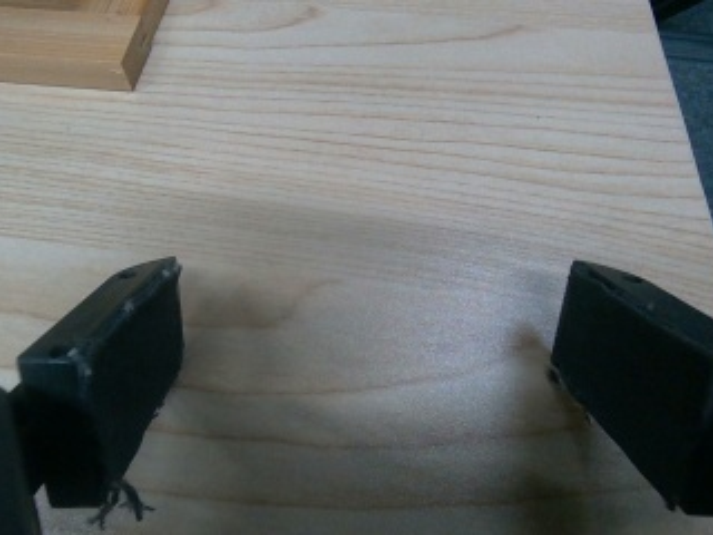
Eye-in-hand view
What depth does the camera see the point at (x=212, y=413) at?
The point at (x=212, y=413) sits about 0.096 meters away.

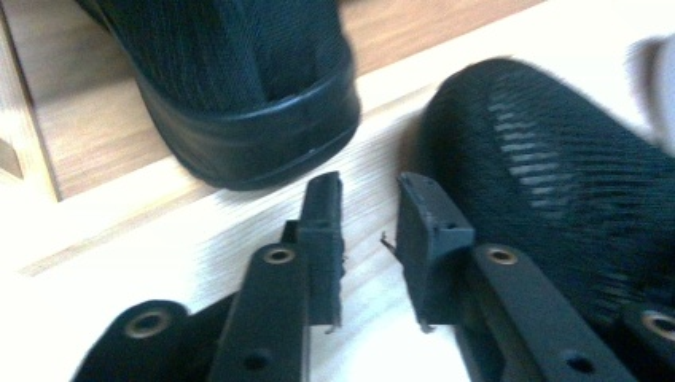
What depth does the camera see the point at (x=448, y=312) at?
The point at (x=448, y=312) sits about 0.081 meters away.

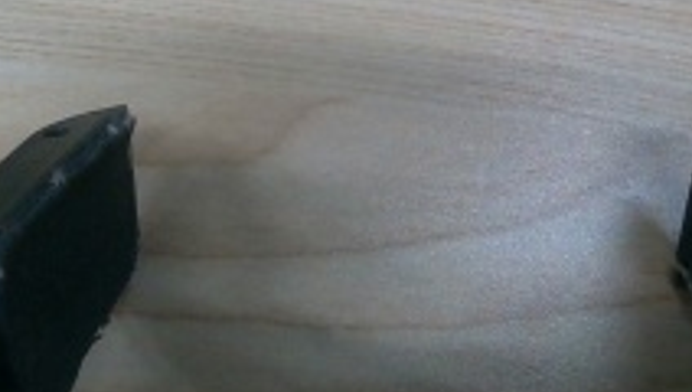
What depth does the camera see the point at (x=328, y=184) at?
The point at (x=328, y=184) sits about 0.108 meters away.

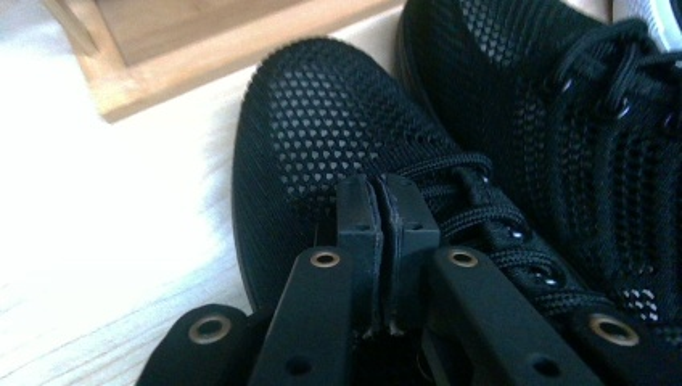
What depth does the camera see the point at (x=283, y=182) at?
The point at (x=283, y=182) sits about 0.125 meters away.

